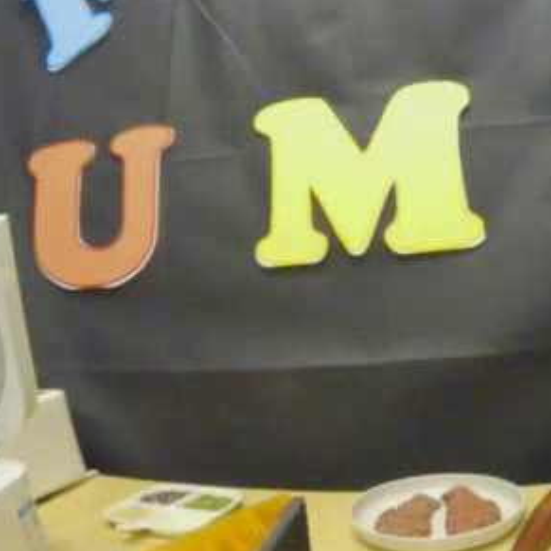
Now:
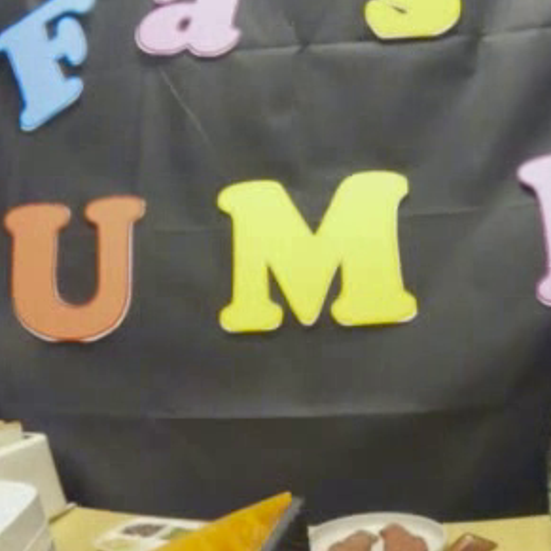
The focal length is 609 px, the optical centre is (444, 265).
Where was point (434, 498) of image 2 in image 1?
[509, 455]
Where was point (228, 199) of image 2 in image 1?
[266, 120]
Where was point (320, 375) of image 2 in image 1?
[374, 315]
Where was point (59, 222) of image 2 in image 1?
[83, 159]
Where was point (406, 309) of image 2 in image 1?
[471, 233]
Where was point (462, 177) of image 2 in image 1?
[530, 84]
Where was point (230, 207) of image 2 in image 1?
[268, 128]
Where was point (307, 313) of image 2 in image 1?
[357, 242]
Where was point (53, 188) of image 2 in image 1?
[79, 125]
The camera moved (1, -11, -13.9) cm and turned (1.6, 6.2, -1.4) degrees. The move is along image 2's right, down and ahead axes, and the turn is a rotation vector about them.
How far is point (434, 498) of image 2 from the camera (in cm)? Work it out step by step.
Match in image 1: (509, 455)
Lens distortion: too large to triangulate
Estimated depth ≈ 100.1 cm
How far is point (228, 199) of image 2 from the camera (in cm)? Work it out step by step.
Match in image 1: (266, 120)
Lens distortion: too large to triangulate
Estimated depth ≈ 103.7 cm
